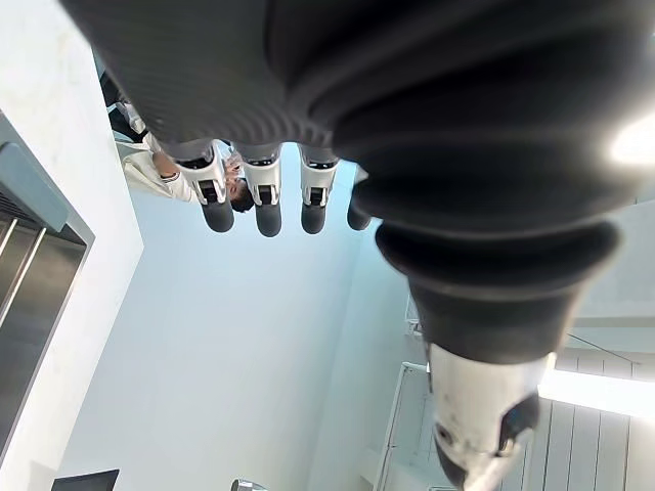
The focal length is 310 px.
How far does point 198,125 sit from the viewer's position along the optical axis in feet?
0.283

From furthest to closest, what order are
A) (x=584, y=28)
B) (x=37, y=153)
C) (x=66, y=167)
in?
(x=66, y=167), (x=37, y=153), (x=584, y=28)

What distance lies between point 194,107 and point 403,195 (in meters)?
0.059

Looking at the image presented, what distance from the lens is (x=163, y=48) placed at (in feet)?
0.200

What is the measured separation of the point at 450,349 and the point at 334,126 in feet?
0.197

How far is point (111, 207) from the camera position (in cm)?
69.2

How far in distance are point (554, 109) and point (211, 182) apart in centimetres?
12.0

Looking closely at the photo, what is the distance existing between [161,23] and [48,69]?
0.406 m

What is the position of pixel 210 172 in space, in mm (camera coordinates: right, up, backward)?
(-51, 34, -127)

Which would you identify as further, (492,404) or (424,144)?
(492,404)

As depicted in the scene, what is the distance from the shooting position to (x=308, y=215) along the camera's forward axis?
0.690 feet

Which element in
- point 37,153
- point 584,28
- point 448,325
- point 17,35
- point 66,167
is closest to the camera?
point 584,28

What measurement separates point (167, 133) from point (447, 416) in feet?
0.380

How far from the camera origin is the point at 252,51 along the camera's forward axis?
5.8 centimetres

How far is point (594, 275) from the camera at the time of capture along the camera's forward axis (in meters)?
0.061

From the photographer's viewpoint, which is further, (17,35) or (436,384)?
(17,35)

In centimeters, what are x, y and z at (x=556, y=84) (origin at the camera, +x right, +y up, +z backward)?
(3.7, 2.8, -5.2)

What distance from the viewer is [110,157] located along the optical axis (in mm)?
593

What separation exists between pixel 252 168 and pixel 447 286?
4.07 inches

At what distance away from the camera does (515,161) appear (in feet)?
0.186

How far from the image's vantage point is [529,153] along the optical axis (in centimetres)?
5.6

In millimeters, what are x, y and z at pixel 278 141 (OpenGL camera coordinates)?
(-17, 34, -93)
